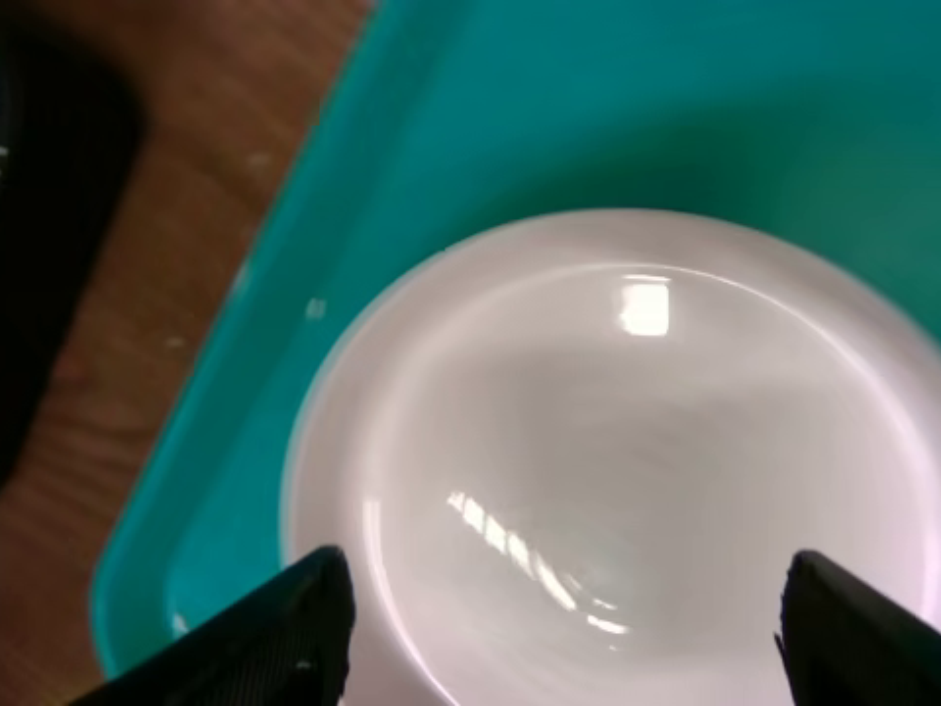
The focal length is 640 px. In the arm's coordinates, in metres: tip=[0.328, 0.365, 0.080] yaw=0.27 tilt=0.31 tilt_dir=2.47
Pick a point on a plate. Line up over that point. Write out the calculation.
Plate: at (630, 408)
Where the gripper would land: (620, 428)
Gap right in the picture ≈ 0.003 m
Gap up in the picture ≈ 0.006 m
Picture right, in the arm's axes = (cos(yaw), sin(yaw)) = (cos(0.27), sin(0.27)) = (0.964, 0.267)
Picture up, in the arm's axes = (-sin(yaw), cos(yaw)) = (-0.267, 0.964)
Move = gap right × picture right + gap up × picture up = 0.003 × (0.964, 0.267) + 0.006 × (-0.267, 0.964) = (0.001, 0.007) m
Target = tip + move = (0.328, 0.365) + (0.001, 0.007) = (0.329, 0.372) m
Length of the move = √(0.001² + 0.007²) = 0.007 m
Lined up already (within 0.02 m)? 0.007 < 0.02, so yes
